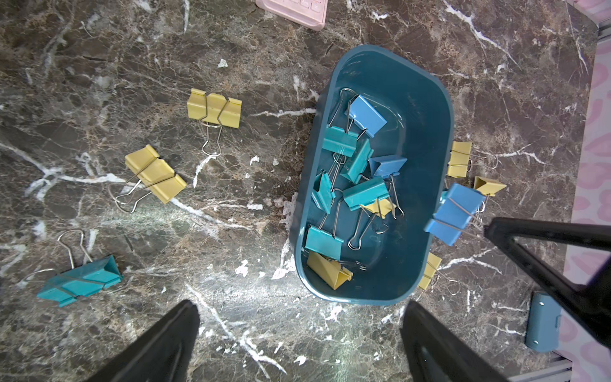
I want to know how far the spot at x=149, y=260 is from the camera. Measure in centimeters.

21.9 cm

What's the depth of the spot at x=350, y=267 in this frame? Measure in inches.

11.0 in

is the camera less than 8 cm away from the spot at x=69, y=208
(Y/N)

N

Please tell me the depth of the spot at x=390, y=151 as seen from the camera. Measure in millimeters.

298 mm

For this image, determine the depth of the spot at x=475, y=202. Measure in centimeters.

17.7 cm

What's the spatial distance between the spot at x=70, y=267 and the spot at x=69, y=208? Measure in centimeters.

5.2 cm

